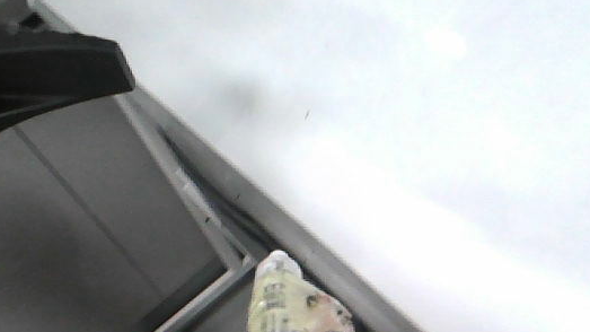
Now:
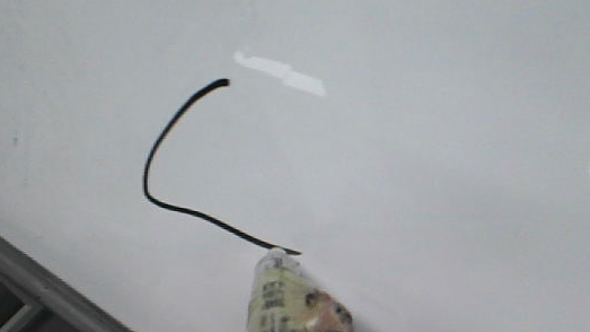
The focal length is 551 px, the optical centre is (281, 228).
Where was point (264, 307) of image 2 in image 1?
moved
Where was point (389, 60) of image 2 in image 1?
out of view
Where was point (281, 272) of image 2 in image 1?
moved
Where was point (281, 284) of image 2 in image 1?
moved
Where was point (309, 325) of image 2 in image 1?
moved
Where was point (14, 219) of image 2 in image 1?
[284, 191]
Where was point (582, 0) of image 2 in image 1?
out of view
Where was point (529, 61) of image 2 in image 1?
out of view
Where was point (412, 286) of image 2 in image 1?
out of view
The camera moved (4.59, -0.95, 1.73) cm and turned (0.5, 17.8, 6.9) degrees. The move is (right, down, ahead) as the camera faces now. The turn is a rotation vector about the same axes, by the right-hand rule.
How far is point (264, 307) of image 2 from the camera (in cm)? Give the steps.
Match in image 1: it moved, so can't triangulate
Depth ≈ 13.1 cm
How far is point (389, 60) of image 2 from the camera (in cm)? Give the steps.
Match in image 1: out of view, so can't triangulate
Depth ≈ 18.2 cm
